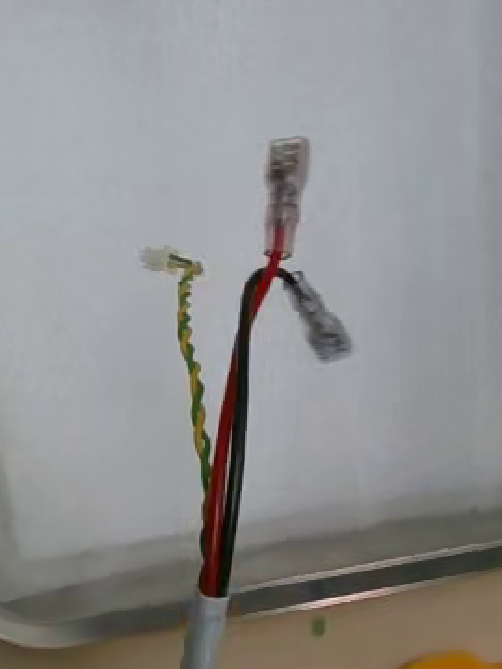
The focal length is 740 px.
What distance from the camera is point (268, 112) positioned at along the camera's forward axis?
25.1cm

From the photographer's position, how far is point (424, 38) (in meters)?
0.256

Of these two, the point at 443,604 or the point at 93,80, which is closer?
the point at 93,80

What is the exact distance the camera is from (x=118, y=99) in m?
0.243

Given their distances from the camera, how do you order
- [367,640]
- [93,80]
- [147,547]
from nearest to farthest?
[93,80]
[147,547]
[367,640]

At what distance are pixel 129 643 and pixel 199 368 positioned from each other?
0.116 m

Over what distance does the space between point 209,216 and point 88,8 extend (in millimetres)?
75

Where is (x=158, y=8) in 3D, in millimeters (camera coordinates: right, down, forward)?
(-30, -104, 242)

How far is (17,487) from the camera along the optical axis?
0.254 meters

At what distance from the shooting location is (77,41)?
0.239m

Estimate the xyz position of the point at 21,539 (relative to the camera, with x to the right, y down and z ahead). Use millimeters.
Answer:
(-84, 75, 257)

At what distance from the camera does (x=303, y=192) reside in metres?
0.256

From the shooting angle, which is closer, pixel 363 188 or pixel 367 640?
pixel 363 188

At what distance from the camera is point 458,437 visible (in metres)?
0.276

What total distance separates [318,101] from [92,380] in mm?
121

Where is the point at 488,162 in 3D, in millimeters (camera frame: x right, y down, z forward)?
(81, -59, 265)

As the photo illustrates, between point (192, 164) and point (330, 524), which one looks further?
point (330, 524)

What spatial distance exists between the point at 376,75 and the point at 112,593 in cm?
20.0

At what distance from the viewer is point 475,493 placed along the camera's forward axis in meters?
0.280

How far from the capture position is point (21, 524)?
0.840 ft

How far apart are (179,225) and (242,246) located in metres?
0.023

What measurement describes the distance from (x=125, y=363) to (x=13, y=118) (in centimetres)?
8.8

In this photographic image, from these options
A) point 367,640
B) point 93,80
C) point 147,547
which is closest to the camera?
point 93,80
